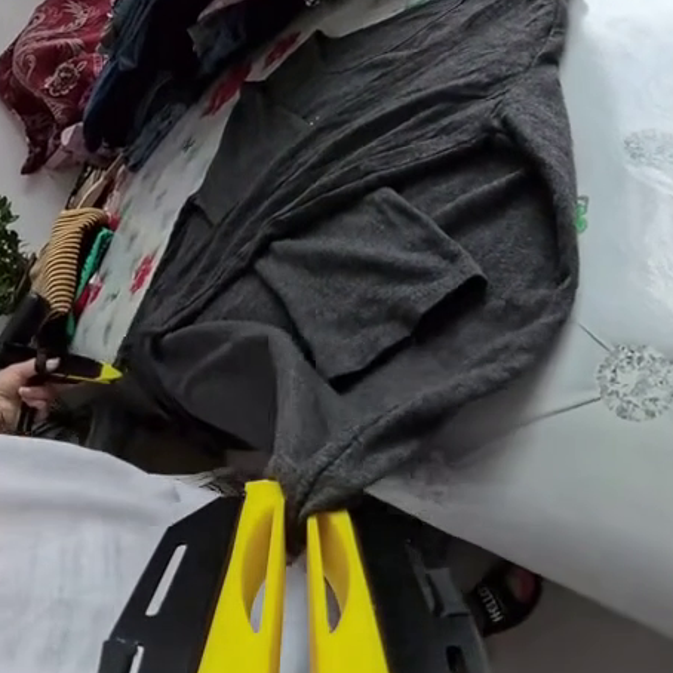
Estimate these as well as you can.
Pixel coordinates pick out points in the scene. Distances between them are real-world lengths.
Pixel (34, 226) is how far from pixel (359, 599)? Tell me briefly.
Around 213.6 cm.
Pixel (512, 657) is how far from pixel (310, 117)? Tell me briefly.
Around 112.9 cm.
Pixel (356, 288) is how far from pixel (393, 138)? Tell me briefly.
Around 14.0 cm.
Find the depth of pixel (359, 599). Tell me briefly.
It's roughly 7.0 cm from the lens.
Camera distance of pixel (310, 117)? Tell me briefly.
Looks like 48.0 cm.
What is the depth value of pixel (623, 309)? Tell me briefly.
I'd say 19.3 cm.
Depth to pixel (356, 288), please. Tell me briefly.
30.8 cm from the camera.
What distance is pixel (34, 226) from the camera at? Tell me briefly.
Depth: 162.5 cm.
